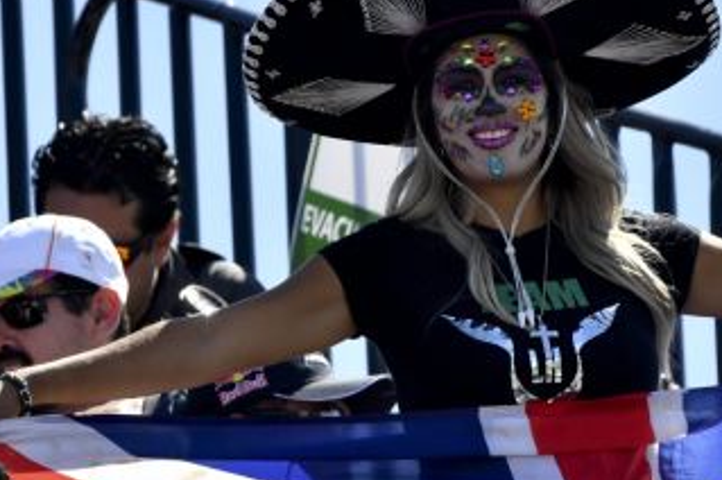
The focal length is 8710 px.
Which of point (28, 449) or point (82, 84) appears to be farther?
point (82, 84)

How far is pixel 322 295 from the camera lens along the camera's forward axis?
63.6 feet

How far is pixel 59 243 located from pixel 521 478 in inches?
79.9

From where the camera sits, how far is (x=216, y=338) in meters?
19.3

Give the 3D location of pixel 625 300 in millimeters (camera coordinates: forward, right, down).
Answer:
(19260, 586, 133)

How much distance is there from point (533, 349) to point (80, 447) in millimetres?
1266

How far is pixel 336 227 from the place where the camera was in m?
25.3

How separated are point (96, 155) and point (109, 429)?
3464 millimetres

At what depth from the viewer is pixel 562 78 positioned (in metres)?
20.0

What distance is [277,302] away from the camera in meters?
19.4

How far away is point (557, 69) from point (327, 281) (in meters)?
0.93

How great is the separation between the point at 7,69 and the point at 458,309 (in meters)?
8.08

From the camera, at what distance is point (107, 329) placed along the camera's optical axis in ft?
69.7

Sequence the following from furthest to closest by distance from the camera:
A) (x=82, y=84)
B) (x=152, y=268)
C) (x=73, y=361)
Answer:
(x=82, y=84)
(x=152, y=268)
(x=73, y=361)

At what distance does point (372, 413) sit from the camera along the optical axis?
20.5 metres

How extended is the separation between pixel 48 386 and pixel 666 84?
2439 millimetres

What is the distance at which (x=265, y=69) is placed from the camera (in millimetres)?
20726

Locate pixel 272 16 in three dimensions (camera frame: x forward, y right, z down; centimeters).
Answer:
(2041, -21, -52)

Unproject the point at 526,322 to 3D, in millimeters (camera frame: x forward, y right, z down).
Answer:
(19200, 364, 182)

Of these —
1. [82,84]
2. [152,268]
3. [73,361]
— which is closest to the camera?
[73,361]

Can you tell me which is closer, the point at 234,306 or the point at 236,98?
the point at 234,306

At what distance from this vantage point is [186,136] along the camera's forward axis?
2681cm

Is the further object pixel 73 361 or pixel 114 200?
pixel 114 200
